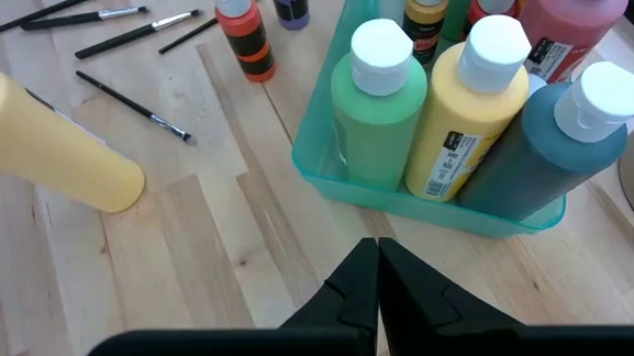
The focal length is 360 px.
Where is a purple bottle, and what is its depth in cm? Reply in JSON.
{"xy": [289, 18], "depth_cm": 35.3}
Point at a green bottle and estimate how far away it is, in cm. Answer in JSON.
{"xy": [379, 77], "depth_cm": 15.7}
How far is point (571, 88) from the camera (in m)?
0.15
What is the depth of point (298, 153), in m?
0.26
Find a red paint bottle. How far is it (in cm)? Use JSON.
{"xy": [245, 20], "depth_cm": 27.3}
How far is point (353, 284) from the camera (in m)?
0.07
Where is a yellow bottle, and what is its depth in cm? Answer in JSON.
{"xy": [479, 82], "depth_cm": 16.4}
